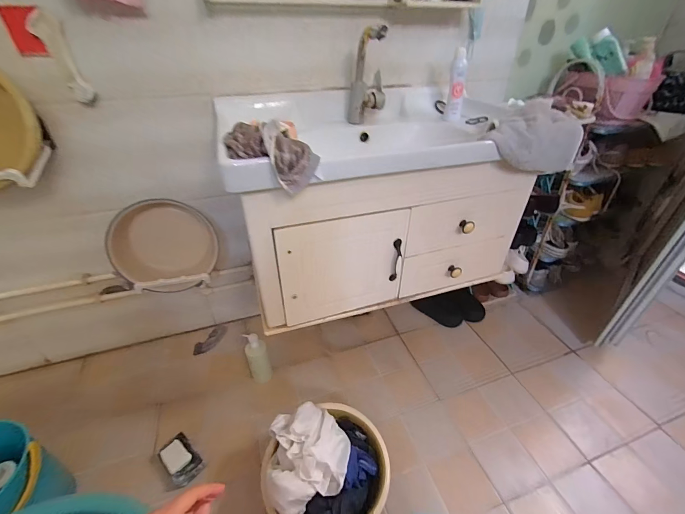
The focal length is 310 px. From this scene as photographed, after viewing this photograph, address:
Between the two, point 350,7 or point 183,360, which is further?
point 183,360

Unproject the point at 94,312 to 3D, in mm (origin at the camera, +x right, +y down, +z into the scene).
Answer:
(-884, 199, 1107)

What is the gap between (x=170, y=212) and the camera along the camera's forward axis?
97.8cm

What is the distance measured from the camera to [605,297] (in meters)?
1.608

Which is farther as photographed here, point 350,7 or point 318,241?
point 350,7

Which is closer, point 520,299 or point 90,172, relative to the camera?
point 90,172

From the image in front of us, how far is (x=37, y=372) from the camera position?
3.747 ft

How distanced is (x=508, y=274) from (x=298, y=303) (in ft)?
3.093

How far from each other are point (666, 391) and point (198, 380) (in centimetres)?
167.2

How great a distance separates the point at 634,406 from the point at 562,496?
0.476 m

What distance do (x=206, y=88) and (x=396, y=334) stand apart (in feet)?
3.512

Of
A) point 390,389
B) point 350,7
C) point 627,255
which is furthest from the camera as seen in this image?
point 627,255

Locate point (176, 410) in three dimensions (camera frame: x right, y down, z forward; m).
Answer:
(-0.550, 0.507, 1.027)

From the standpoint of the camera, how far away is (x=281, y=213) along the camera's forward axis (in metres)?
0.651

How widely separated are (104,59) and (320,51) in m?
0.559

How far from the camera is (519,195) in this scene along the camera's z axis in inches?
32.36

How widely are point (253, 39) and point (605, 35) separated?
108.7 centimetres

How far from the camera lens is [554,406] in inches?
40.96

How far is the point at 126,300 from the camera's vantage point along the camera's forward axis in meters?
1.121

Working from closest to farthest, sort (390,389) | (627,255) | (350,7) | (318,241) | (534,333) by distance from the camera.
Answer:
(318,241) < (350,7) < (390,389) < (534,333) < (627,255)

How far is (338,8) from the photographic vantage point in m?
0.870

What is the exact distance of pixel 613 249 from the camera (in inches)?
59.51

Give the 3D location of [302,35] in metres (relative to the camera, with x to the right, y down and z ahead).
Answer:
(-0.116, -0.637, 0.894)
